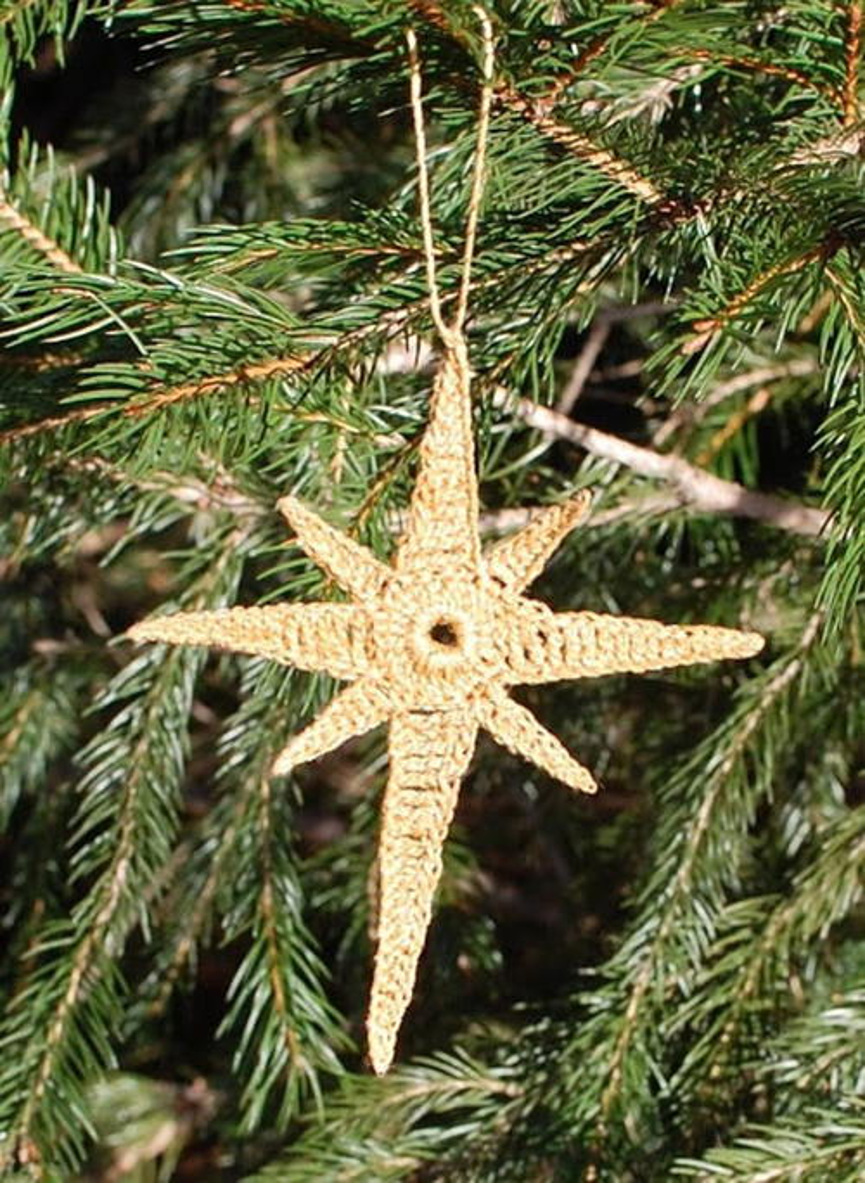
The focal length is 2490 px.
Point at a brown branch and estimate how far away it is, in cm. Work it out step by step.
Pixel: (675, 474)
Opposite edges: (495, 402), (824, 530)
Size in pixels = sqrt((824 - 495)^2 + (530 - 402)^2) = 353 px
Physical size: about 7.9 cm
Depth = focal length * physical size / size in pixels = 2490 * 7.9 / 353 = 55.7 cm
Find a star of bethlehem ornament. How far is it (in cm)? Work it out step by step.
Pixel: (440, 640)
Opposite edges: (379, 1073), (483, 18)
Size in pixels = sqrt((483 - 379)^2 + (1073 - 18)^2) = 1060 px
Physical size: about 18.1 cm
Depth = focal length * physical size / size in pixels = 2490 * 18.1 / 1060 = 42.5 cm
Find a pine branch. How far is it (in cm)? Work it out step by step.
Pixel: (684, 889)
Opposite edges: (595, 1149), (813, 620)
Size in pixels = sqrt((813 - 595)^2 + (1149 - 620)^2) = 572 px
Physical size: about 12.7 cm
Depth = focal length * physical size / size in pixels = 2490 * 12.7 / 572 = 55.3 cm
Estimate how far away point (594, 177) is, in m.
0.428
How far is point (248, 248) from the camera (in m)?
0.439
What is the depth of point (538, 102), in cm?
42.5
